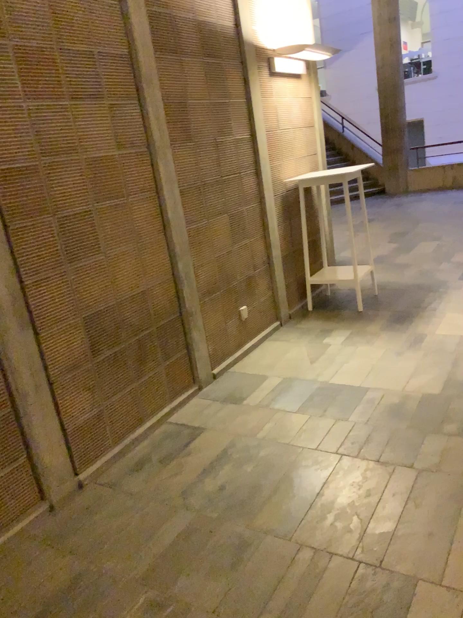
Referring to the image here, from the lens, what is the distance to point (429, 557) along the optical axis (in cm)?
181

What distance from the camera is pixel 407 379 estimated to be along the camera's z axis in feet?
10.1

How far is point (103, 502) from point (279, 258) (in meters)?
2.54

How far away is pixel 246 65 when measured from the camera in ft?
12.7

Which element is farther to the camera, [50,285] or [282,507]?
[50,285]

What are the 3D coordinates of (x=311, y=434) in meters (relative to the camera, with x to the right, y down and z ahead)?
(0.42, 0.69, 2.69)

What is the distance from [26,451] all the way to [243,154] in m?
2.60

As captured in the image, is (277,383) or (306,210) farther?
(306,210)

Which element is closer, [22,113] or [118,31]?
[22,113]

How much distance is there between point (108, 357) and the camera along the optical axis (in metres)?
2.76

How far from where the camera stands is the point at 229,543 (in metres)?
2.04

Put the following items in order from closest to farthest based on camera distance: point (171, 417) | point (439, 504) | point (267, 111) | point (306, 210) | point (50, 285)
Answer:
point (439, 504) → point (50, 285) → point (171, 417) → point (267, 111) → point (306, 210)

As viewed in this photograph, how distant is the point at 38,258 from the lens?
7.73 ft

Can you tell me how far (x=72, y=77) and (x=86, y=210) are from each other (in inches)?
25.1

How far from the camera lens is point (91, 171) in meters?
2.62

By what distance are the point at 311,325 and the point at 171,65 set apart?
2240 millimetres

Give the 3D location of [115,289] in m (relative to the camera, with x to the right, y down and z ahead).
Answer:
(-0.62, -0.07, 2.79)

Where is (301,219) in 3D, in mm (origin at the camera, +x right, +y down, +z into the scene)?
(659, -764, 4758)

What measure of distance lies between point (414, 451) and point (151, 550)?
1.25 m

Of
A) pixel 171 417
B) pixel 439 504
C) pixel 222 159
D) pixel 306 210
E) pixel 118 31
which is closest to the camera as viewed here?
pixel 439 504

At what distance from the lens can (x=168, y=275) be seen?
10.5 feet

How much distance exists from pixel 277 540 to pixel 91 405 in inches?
46.7

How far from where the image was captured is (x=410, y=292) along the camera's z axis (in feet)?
15.4
